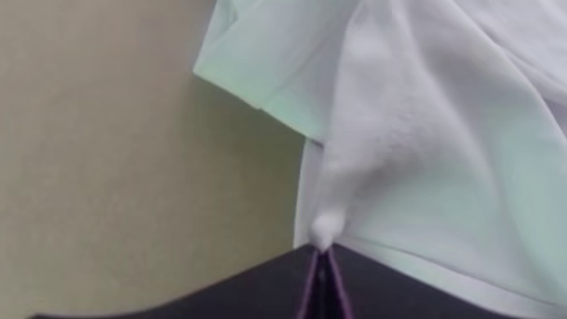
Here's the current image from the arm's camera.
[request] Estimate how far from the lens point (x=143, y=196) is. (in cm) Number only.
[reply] 15.8
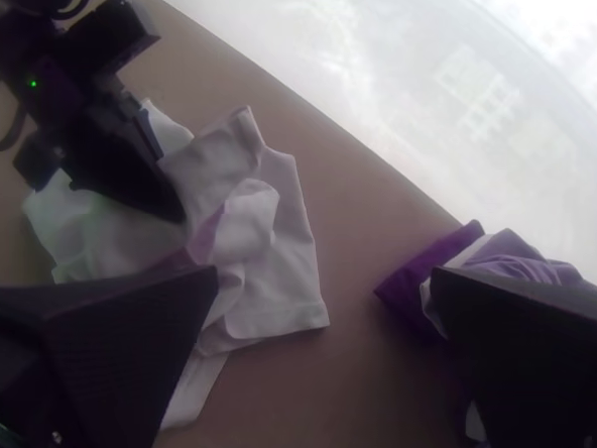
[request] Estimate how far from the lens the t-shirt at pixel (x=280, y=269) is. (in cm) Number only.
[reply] 32.9
